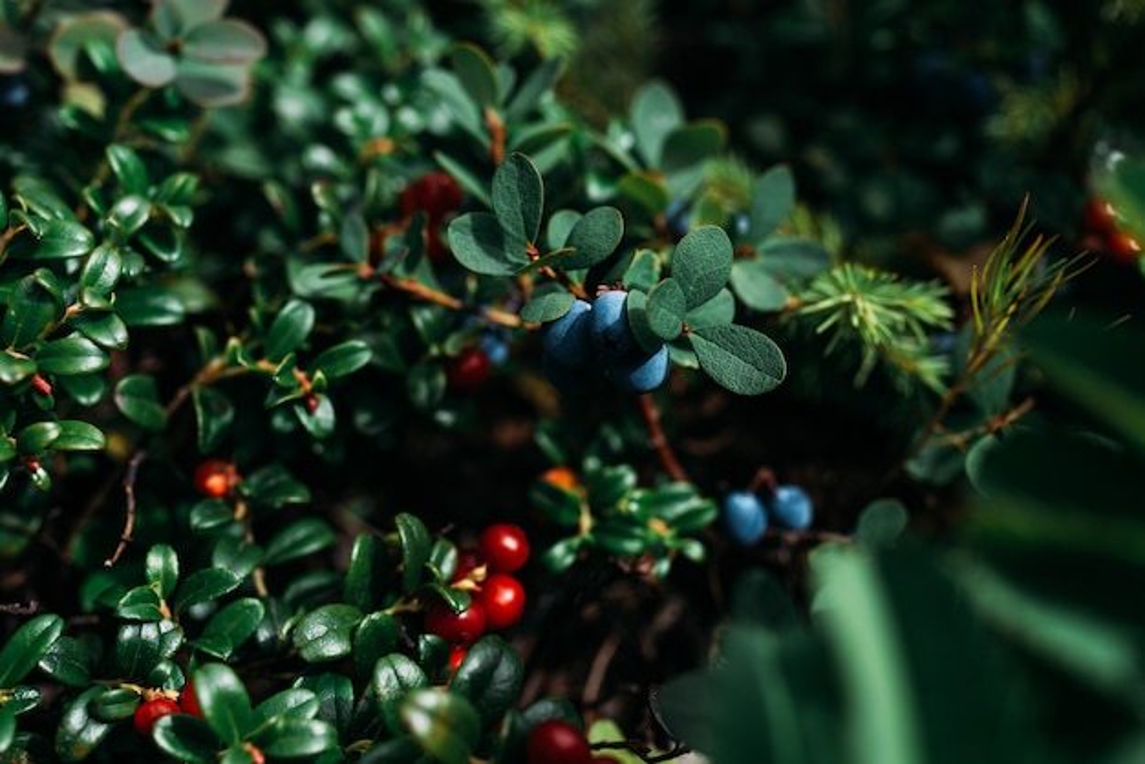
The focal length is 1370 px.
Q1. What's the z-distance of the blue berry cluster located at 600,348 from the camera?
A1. approx. 18.9 centimetres

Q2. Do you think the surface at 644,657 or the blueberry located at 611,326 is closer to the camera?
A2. the blueberry located at 611,326

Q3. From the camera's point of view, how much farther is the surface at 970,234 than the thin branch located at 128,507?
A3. approx. 6.2 centimetres

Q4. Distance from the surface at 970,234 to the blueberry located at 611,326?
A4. approx. 11.4 centimetres

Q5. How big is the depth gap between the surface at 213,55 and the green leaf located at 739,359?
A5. approx. 4.3 centimetres

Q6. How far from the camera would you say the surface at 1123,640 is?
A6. approx. 13.3 centimetres

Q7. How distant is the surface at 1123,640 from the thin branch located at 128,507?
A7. approx. 14.3 centimetres

